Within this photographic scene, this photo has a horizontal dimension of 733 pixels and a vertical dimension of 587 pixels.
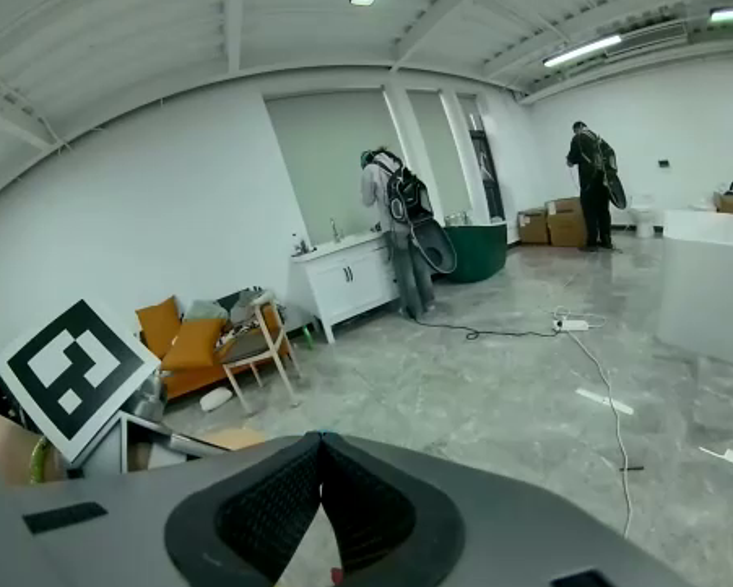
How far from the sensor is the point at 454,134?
3300mm

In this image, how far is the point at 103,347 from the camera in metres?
0.071

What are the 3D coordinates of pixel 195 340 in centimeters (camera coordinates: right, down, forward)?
(-121.6, 32.7, 146.3)

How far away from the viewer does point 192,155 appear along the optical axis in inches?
69.43

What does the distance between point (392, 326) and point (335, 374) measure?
29.55 inches

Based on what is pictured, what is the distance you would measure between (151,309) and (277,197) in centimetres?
156.9

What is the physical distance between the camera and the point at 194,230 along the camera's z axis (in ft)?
6.076

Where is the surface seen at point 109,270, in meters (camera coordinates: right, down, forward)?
(-2.290, -0.269, 1.489)

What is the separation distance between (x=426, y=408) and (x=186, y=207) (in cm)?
243.7

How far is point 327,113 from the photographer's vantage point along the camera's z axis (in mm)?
2414

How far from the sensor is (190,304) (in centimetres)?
189.3

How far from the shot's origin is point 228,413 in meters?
1.342

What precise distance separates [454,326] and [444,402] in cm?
83.2

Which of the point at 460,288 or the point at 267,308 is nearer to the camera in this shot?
the point at 267,308

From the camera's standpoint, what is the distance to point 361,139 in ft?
8.623

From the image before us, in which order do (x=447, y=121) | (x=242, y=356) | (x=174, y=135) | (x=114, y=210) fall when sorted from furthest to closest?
(x=447, y=121)
(x=174, y=135)
(x=114, y=210)
(x=242, y=356)

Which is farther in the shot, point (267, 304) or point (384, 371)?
point (267, 304)

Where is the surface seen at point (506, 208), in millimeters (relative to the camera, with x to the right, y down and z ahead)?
(2422, -1459, 3983)

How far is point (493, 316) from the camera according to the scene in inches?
72.07

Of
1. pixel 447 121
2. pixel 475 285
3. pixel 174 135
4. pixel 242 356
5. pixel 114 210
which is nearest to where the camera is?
pixel 242 356

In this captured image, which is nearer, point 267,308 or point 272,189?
point 267,308

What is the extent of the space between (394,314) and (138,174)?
9.094ft

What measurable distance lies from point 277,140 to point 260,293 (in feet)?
5.135
